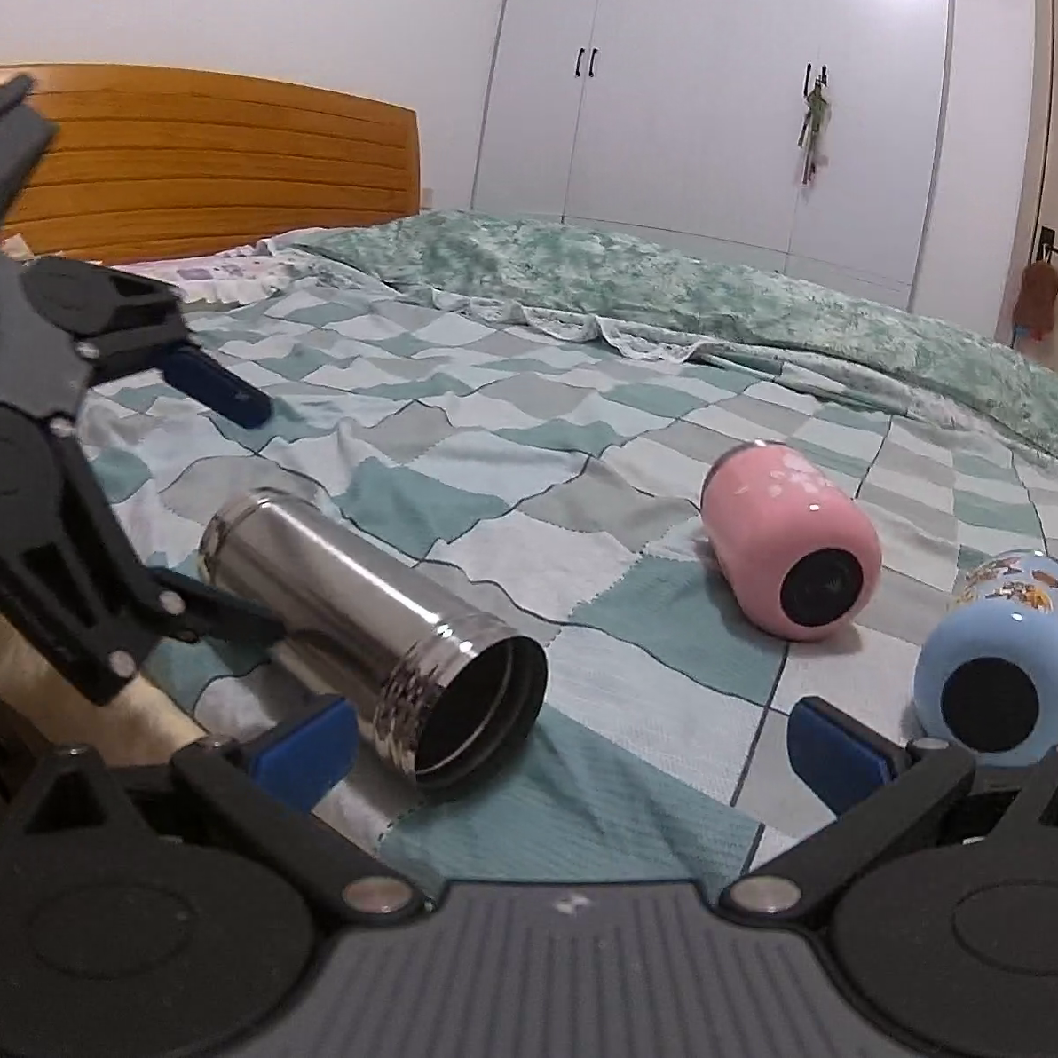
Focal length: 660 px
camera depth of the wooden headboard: 1.178 m
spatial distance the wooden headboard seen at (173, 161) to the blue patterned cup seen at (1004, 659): 1.797 m
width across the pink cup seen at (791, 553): 0.076 m
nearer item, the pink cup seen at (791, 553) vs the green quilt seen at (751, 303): the pink cup
